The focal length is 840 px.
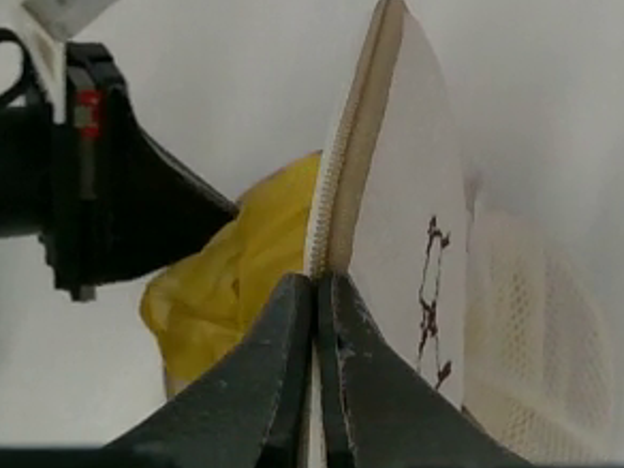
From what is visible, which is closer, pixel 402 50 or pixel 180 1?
pixel 402 50

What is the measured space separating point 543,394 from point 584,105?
0.164 metres

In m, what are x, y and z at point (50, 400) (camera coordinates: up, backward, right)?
(-0.101, -0.522, -0.159)

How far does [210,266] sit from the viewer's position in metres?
0.396

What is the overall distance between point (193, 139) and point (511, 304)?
23.5 cm

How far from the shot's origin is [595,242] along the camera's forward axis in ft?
1.449

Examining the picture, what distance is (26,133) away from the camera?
34.1 cm

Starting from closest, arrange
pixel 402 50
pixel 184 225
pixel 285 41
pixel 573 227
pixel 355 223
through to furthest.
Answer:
pixel 355 223 < pixel 402 50 < pixel 184 225 < pixel 573 227 < pixel 285 41

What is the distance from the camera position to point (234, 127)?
0.540 m

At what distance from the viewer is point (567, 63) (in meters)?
0.478

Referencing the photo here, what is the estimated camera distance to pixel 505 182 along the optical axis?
0.469m

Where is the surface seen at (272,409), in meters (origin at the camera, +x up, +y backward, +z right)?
(-0.018, -0.087, -0.004)

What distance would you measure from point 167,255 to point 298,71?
186 millimetres

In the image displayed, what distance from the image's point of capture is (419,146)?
18.7cm

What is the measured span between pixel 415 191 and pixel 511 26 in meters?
0.348

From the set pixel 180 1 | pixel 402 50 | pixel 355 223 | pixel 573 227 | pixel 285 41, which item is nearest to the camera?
pixel 355 223

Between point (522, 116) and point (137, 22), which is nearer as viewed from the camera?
point (522, 116)

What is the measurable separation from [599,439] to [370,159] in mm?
306

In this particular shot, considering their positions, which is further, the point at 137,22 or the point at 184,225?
the point at 137,22

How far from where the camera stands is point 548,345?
428mm

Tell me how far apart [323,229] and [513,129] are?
353 mm

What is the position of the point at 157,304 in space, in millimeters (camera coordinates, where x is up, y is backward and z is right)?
(-33, -400, -73)

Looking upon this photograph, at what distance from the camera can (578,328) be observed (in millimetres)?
428
